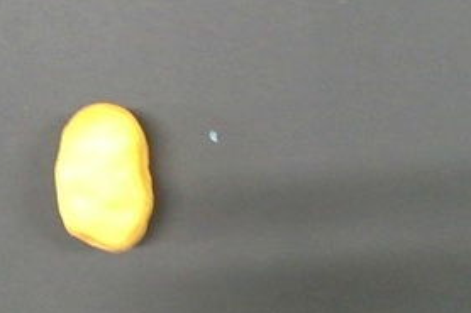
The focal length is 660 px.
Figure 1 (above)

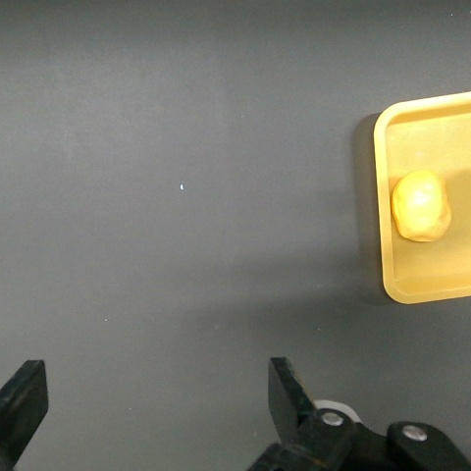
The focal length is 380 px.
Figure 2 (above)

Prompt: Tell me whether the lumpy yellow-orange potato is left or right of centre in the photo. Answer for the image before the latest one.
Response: left

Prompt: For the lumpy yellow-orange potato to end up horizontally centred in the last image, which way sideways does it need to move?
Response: left

